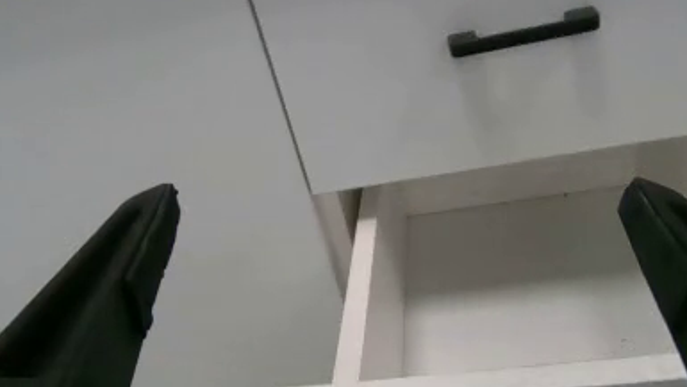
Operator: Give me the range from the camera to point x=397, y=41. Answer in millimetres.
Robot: Maybe 434 millimetres.
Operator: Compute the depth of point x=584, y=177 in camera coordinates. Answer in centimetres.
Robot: Approximately 67.8 centimetres.
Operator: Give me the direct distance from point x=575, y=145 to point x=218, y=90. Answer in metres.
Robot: The distance is about 0.279 metres.
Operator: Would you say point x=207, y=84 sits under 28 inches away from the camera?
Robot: Yes.
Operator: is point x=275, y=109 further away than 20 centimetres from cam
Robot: Yes.
